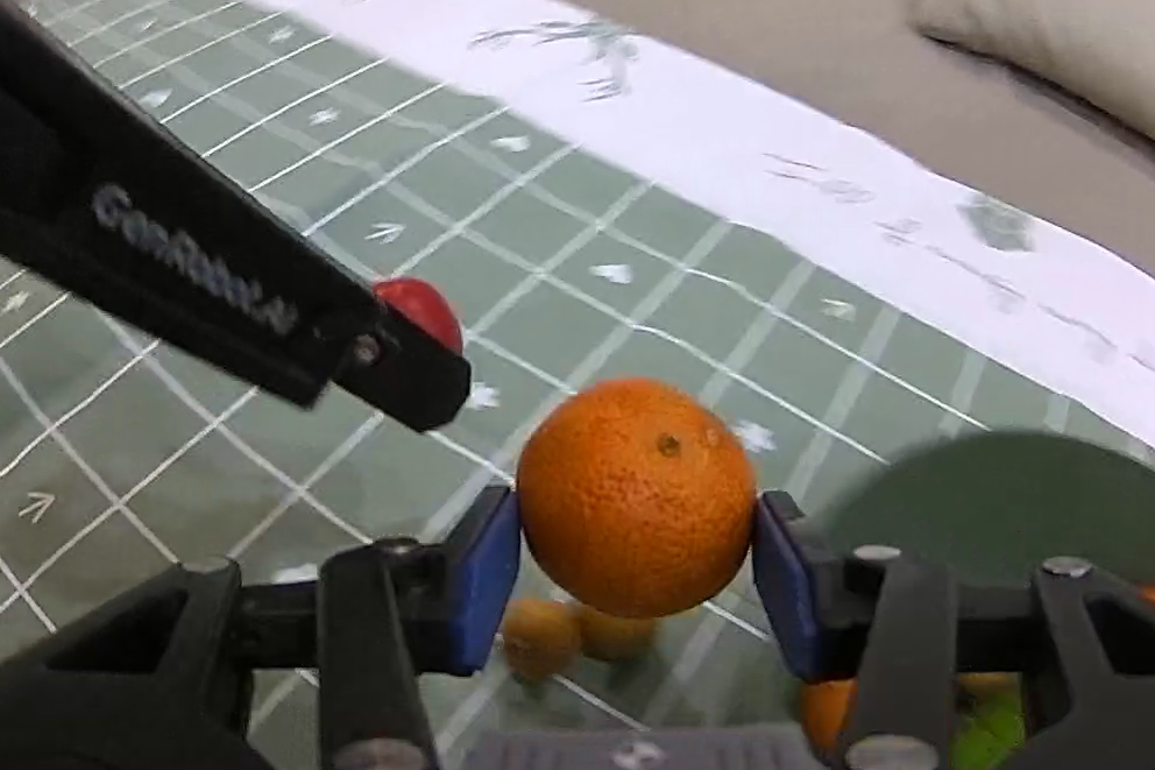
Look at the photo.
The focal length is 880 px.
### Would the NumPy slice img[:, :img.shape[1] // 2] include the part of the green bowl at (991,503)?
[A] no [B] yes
A

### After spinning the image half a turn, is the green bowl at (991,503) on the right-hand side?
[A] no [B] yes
A

